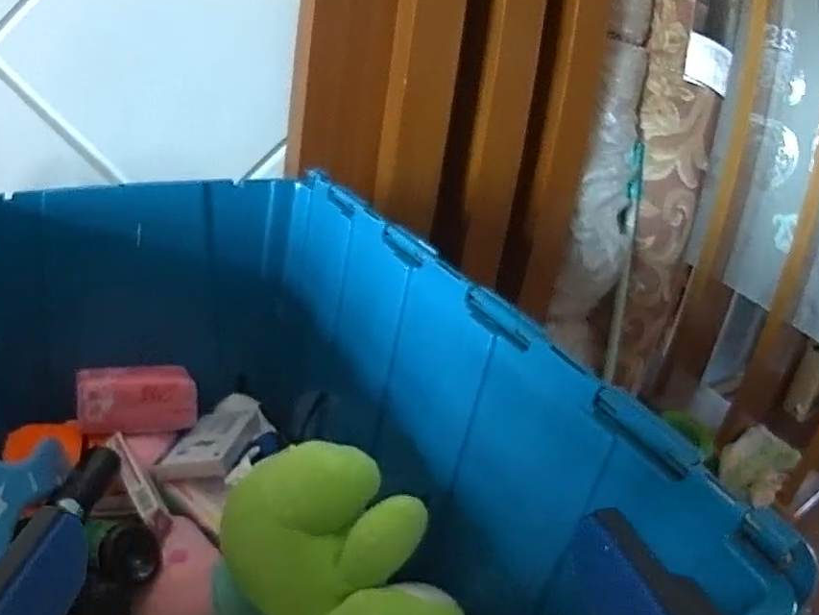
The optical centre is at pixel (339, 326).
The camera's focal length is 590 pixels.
<question>Where is the pink tissue pack located with respect to the camera? Answer as x, y, z in mm, with axes x right, y down, z forward.</question>
<answer>(-195, 58, 512)</answer>
